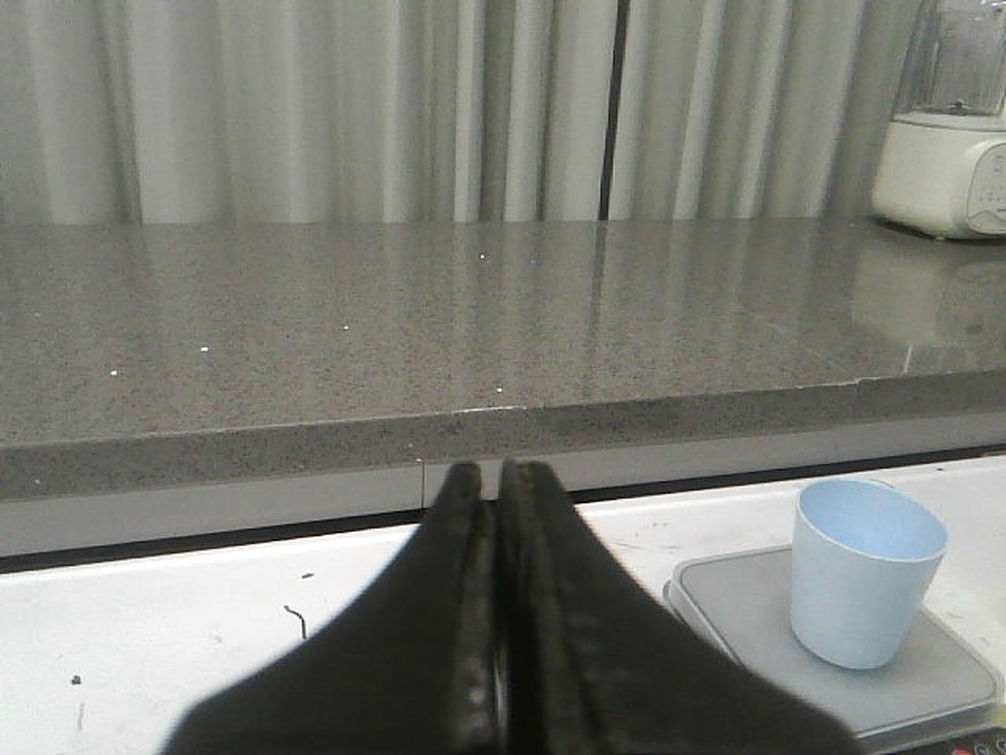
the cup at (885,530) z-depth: 0.437 m
